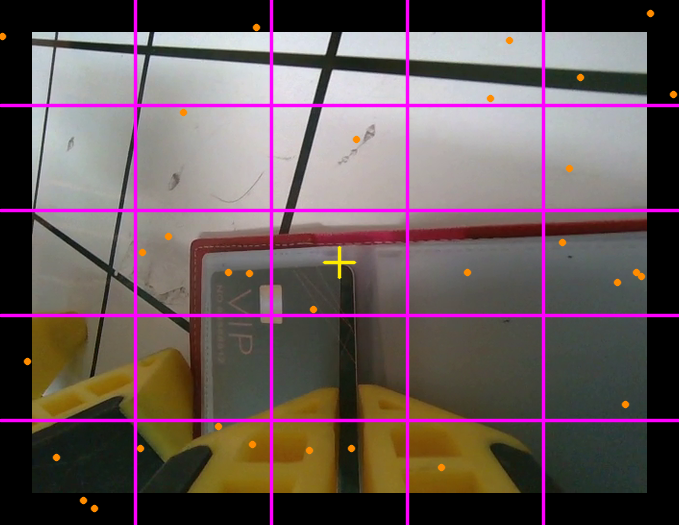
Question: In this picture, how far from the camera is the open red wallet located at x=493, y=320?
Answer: 8.3 centimetres

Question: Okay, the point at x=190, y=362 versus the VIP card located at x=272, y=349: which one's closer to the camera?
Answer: The VIP card located at x=272, y=349

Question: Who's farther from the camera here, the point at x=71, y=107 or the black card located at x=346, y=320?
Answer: The point at x=71, y=107

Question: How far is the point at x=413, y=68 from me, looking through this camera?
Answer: 9.5 centimetres

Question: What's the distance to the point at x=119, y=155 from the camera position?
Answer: 17.4 centimetres

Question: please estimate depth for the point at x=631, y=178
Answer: 7.1 centimetres

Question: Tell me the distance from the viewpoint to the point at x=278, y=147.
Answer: 12.0 centimetres

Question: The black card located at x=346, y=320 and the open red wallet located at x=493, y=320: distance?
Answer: 3.6 centimetres

